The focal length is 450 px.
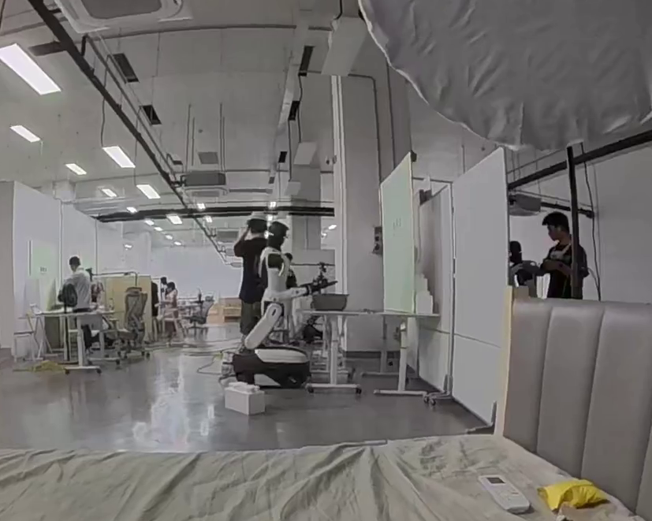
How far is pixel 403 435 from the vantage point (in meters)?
2.65

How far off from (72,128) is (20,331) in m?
3.58

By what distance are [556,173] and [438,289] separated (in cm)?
623.6

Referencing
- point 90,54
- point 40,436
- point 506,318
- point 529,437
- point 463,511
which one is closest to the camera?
point 463,511

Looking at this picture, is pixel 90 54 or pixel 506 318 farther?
pixel 90 54

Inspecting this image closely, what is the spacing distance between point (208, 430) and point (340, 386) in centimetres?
150.9

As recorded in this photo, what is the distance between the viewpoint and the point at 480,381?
114.83 inches

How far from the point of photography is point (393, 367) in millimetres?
5059

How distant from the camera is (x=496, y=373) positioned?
8.749 ft

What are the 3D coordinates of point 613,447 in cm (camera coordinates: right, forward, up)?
(53.8, 66.7, -29.0)

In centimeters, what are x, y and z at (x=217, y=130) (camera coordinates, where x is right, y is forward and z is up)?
(-182.3, 780.1, 239.4)

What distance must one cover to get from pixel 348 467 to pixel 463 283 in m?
2.72

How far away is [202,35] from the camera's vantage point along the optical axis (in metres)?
6.43

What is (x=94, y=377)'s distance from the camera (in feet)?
14.65

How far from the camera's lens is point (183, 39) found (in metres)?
6.41

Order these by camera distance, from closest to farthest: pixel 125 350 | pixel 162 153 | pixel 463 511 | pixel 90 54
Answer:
1. pixel 463 511
2. pixel 90 54
3. pixel 125 350
4. pixel 162 153

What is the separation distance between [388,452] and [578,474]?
1.386 ft

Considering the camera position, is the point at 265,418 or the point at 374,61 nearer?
the point at 265,418

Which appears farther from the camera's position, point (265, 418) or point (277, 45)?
point (277, 45)

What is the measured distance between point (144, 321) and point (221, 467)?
5.95m

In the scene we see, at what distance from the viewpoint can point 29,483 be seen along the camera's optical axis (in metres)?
0.65

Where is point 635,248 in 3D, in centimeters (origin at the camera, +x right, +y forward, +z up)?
(520.6, 659.3, 56.5)

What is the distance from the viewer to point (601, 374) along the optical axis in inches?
28.99
